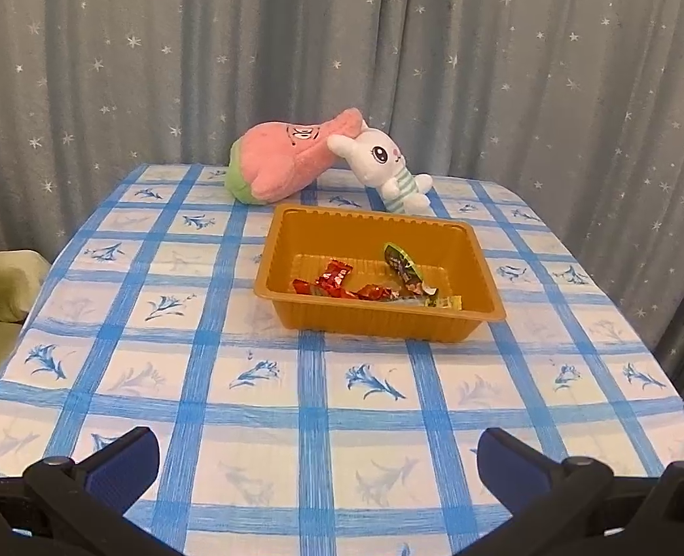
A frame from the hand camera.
(1) How far back from the lens is the spot at pixel [480, 51], in centimeters? Leave out the unit.
Solution: 94.6
(2) So how far away from us is the spot at pixel [323, 12] in this picture, in centimeters? Leave out the unit.
Solution: 84.7
(3) The spot at pixel [470, 511]: more than 16 centimeters from the lens or not?
Solution: yep
(4) between the spot at pixel [266, 525] and the spot at pixel [82, 264] which is further from camera
Solution: spot at pixel [82, 264]
(5) The spot at pixel [266, 525] from the spot at pixel [447, 530], distance, in centimeters? Leave out the unit.
Solution: 14.6
(6) Find the depth of the spot at pixel [552, 471]. Give it in centimeters. Leave out the unit.
Solution: 9.3
